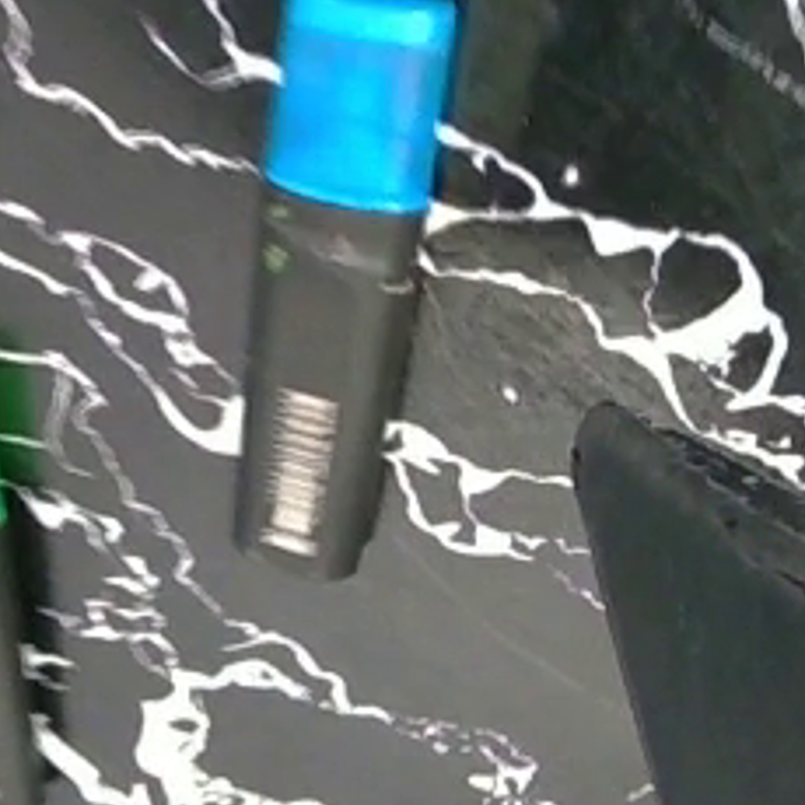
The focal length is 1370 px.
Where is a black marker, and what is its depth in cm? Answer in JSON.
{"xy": [362, 47], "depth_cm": 20.6}
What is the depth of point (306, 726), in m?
0.270
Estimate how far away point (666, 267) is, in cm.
21.6
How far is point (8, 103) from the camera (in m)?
0.251
